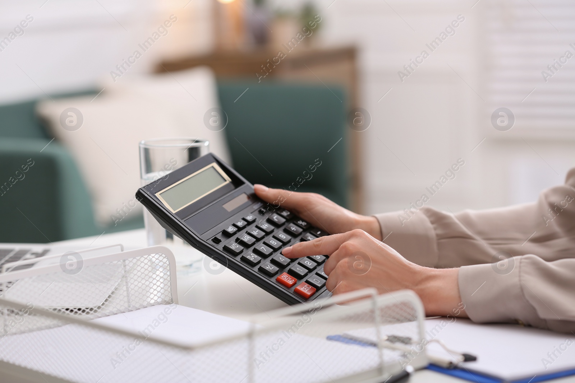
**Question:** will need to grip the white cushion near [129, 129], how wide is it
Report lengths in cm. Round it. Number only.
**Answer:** 38

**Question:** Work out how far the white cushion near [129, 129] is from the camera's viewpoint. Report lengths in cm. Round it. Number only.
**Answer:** 221

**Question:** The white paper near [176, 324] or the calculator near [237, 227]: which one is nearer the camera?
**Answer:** white paper

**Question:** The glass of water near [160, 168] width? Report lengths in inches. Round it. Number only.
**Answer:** 3

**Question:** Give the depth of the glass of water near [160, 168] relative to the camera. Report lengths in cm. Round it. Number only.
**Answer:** 110

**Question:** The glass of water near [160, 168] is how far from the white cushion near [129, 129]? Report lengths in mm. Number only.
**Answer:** 1133

